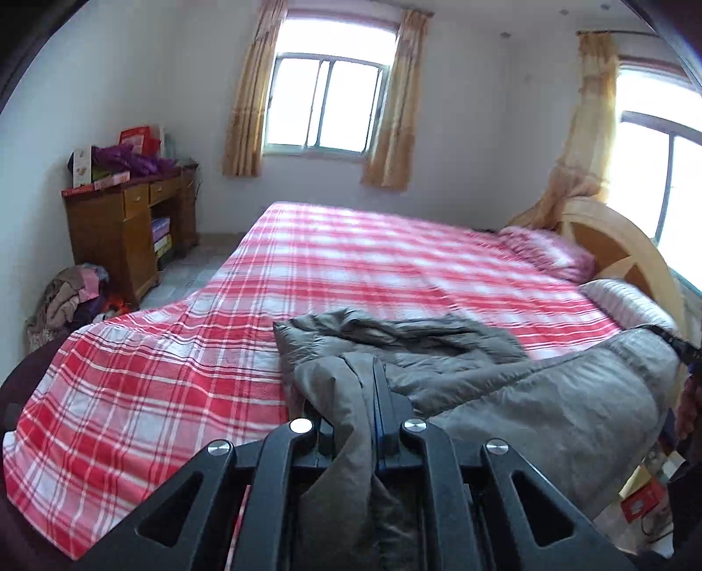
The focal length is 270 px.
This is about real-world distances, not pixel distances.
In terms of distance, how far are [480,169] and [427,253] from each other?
1942 millimetres

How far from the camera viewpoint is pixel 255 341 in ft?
1.574

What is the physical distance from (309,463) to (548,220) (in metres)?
2.277

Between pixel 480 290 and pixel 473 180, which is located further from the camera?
pixel 473 180

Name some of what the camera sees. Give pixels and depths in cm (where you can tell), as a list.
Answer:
- red plaid bed (395, 272): 85.6 cm
- wooden desk (127, 224): 112.0 cm
- wooden headboard (622, 245)
- striped pillow (622, 302)

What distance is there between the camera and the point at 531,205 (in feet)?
6.353

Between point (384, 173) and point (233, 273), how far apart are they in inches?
77.54

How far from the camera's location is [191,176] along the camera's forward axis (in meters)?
1.863

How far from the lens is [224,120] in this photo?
1809 millimetres

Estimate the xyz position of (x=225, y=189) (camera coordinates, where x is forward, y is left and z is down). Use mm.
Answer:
(2155, 1184, -1047)

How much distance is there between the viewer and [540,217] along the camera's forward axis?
1648 mm

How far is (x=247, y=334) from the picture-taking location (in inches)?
19.35

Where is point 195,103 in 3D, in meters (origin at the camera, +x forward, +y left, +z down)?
(1.644, 1.446, -1.828)

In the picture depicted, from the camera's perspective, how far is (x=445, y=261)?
3.500 ft

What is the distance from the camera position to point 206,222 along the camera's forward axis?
227.3 cm

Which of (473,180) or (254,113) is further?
(473,180)

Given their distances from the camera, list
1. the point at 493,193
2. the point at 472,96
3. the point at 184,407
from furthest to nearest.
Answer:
1. the point at 493,193
2. the point at 472,96
3. the point at 184,407

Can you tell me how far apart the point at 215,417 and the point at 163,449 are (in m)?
0.096
